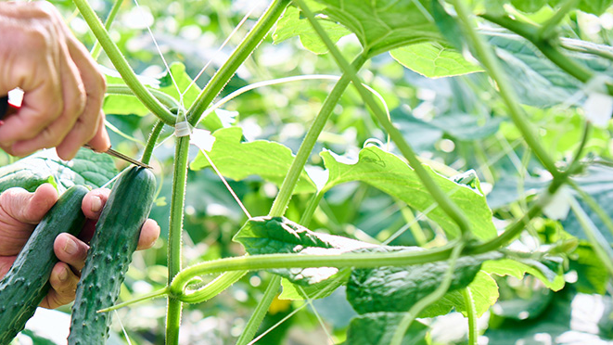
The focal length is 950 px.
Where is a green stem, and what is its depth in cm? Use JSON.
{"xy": [305, 263], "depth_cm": 66.7}
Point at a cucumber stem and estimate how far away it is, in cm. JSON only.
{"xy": [99, 28], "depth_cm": 75.9}
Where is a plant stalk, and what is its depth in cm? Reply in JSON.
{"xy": [370, 101], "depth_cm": 66.2}
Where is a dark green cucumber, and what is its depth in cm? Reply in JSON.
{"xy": [105, 287], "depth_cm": 76.0}
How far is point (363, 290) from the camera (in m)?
0.692
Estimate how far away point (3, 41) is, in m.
0.656
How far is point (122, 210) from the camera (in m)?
0.788
